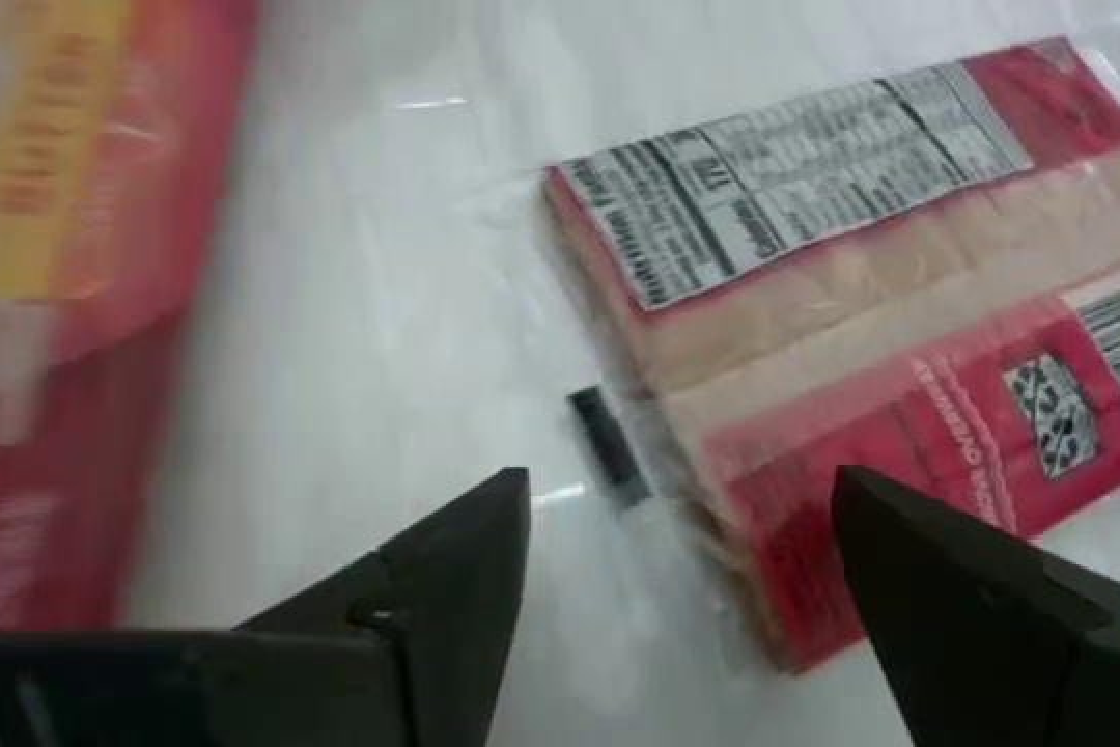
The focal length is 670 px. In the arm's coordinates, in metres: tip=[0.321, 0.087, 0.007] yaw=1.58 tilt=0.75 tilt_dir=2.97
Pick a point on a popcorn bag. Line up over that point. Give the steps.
Popcorn bag: pixel (928, 287)
Where the gripper would land: (656, 509)
Offset right in the image: about 0.054 m
Offset up in the image: about 0.045 m
Image right, in the arm's axes = (cos(yaw), sin(yaw)) = (cos(1.58), sin(1.58)) = (-0.009, 1.000)
Image up, in the arm's axes = (-sin(yaw), cos(yaw)) = (-1.000, -0.009)
Move = offset right * image right + offset up * image up = 0.054 * (-0.009, 1.000) + 0.045 * (-1.000, -0.009) = (-0.045, 0.054) m
Goal = tip + move = (0.321, 0.087) + (-0.045, 0.054) = (0.276, 0.141) m
Length of the move = sqrt((-0.045)^2 + 0.054^2) = 0.070 m
Lined up to begin with (within 0.02 m)? 0.070 >= 0.02, so no
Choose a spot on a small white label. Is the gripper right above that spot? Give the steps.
Small white label: pixel (710, 198)
Where the gripper would land: (656, 509)
Offset right in the image: about 0.009 m
Offset up in the image: about 0.061 m
Image right, in the arm's axes = (cos(yaw), sin(yaw)) = (cos(1.58), sin(1.58)) = (-0.009, 1.000)
Image up, in the arm's axes = (-sin(yaw), cos(yaw)) = (-1.000, -0.009)
Move = offset right * image right + offset up * image up = 0.009 * (-0.009, 1.000) + 0.061 * (-1.000, -0.009) = (-0.061, 0.008) m
Goal = tip + move = (0.321, 0.087) + (-0.061, 0.008) = (0.260, 0.095) m
Length of the move = sqrt((-0.061)^2 + 0.008^2) = 0.062 m
Lined up (within 0.02 m)? 0.062 >= 0.02, so no
